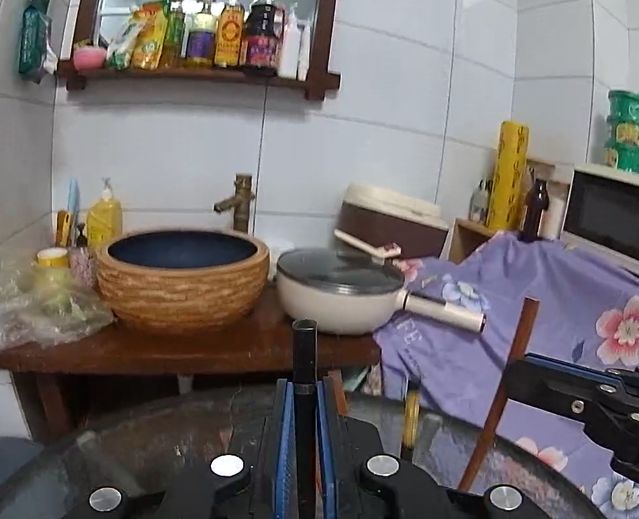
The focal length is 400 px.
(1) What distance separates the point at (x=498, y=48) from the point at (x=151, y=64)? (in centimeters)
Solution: 116.7 centimeters
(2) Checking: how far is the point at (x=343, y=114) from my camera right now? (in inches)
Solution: 44.2 inches
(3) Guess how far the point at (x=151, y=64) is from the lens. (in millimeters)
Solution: 838 millimeters
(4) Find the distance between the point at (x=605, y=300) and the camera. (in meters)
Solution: 0.764 meters
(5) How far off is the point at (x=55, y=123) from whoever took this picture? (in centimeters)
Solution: 86.9 centimeters
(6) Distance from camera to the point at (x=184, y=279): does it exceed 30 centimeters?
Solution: yep
